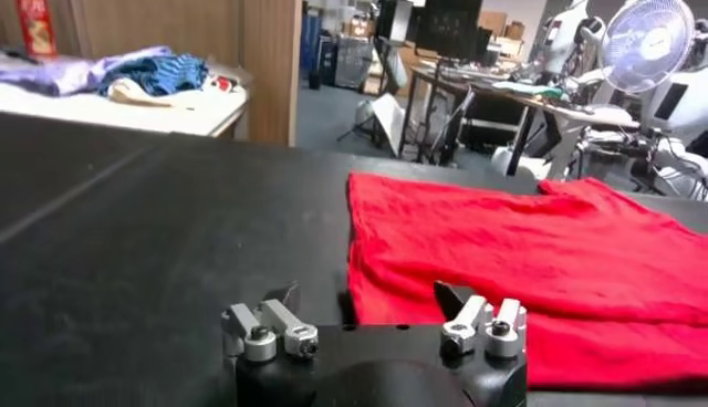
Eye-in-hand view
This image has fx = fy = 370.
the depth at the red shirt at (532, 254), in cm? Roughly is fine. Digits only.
40
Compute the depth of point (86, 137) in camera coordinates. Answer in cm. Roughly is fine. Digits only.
52
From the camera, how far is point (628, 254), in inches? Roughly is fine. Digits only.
17
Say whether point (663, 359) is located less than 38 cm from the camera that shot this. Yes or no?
Yes
